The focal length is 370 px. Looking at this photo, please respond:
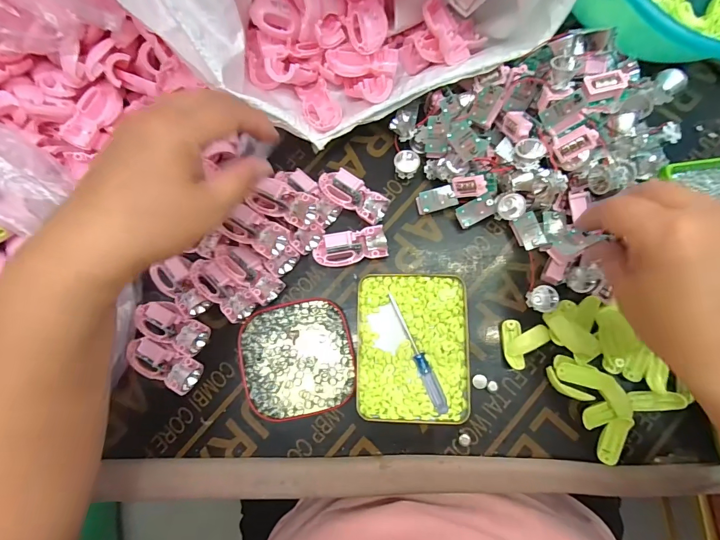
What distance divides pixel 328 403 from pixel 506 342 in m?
0.167

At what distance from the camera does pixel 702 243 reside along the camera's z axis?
0.195 metres

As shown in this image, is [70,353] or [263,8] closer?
[70,353]

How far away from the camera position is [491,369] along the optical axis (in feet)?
1.091

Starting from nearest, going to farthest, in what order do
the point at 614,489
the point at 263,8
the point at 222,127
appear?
1. the point at 222,127
2. the point at 614,489
3. the point at 263,8

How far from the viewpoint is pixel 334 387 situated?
1.102ft

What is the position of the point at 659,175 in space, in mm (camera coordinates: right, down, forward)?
(256, -81, 319)

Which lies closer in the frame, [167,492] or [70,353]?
[70,353]

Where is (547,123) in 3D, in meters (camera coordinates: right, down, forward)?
(0.153, -0.119, 0.305)

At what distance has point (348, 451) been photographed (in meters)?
0.328

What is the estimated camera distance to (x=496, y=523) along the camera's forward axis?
0.962 ft

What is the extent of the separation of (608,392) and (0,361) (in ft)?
1.352

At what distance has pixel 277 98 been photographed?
362 millimetres

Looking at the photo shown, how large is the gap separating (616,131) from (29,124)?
0.532 metres

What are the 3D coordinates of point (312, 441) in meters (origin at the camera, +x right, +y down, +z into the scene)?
(-0.042, 0.151, 0.331)

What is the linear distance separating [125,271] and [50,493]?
0.439ft

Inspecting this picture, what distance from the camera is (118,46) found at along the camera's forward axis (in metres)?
0.352

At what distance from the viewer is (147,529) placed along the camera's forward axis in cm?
99.2

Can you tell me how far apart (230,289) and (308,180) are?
12.4 centimetres

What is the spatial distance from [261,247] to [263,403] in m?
0.140

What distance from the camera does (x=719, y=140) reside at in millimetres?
358

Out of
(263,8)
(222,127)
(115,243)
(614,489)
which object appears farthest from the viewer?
(263,8)

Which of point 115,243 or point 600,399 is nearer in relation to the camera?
point 115,243
